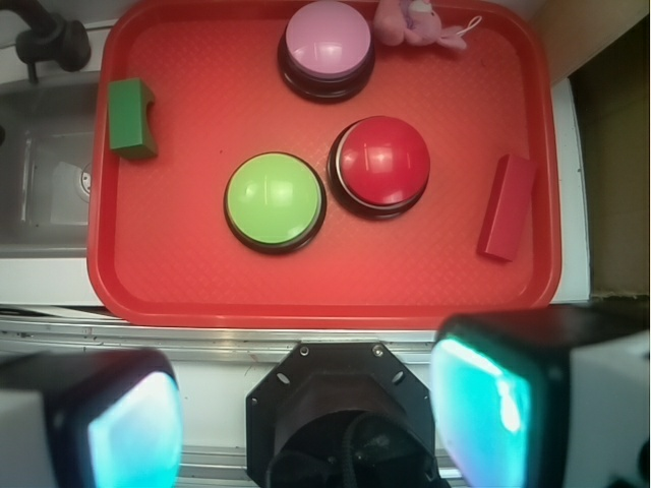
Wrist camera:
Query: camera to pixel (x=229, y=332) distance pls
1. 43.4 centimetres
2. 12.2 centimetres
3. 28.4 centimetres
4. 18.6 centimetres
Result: 3
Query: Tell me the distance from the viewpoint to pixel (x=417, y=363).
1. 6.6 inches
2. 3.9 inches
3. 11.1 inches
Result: 3
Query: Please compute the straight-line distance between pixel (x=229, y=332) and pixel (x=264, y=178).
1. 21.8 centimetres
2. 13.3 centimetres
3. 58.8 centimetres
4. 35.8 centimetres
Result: 2
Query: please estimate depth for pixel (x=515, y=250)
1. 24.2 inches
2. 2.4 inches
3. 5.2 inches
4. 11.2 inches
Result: 4
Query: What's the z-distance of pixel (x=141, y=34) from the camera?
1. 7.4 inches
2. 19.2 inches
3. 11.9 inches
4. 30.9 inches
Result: 3
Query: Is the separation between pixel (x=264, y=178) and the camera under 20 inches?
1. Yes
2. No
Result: 1
